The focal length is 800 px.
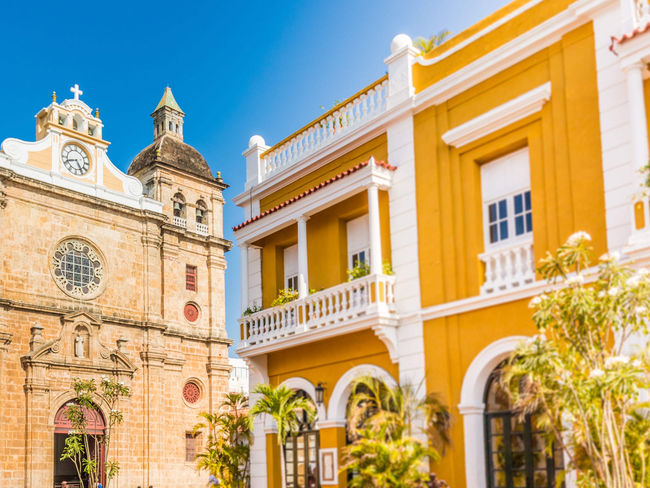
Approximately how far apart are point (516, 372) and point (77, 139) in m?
26.8

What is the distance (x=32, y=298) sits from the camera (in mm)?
29286

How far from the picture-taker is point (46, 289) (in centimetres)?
2990

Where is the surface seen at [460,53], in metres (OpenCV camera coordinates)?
(2.58, -3.62, 15.47)

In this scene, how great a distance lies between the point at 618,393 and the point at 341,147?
1057 centimetres

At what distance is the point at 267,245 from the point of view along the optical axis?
19747mm

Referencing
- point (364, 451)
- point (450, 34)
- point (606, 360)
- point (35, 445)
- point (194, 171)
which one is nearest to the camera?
point (606, 360)

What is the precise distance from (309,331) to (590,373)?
9.03 meters

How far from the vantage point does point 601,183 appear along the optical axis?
1256 centimetres

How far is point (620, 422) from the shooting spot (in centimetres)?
869

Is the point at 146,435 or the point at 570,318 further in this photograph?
the point at 146,435

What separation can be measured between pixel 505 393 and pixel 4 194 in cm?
2186

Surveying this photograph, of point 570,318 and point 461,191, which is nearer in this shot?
point 570,318

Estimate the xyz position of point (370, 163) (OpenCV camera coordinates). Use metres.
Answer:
(0.87, -1.57, 15.68)

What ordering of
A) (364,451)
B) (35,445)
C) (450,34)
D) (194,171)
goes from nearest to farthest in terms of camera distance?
1. (364,451)
2. (450,34)
3. (35,445)
4. (194,171)

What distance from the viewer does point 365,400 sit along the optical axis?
52.3 feet

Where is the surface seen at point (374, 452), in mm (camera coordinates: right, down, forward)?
(854, 3611, 13930)

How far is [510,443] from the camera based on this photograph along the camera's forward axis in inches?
532

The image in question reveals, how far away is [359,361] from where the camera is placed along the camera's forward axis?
16551mm

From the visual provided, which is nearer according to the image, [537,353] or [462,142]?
[537,353]

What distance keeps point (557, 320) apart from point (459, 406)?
17.1 feet

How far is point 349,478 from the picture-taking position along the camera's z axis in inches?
641

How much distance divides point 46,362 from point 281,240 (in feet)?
45.5
